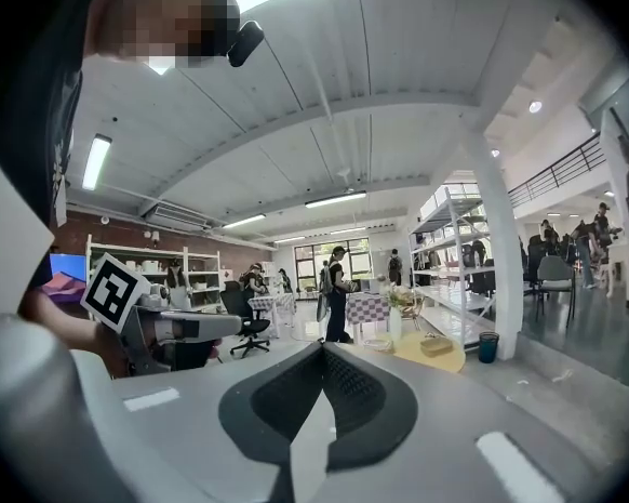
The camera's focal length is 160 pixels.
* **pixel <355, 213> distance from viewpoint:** 476 cm
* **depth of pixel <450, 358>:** 52 cm
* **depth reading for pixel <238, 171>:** 238 cm
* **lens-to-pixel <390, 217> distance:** 460 cm
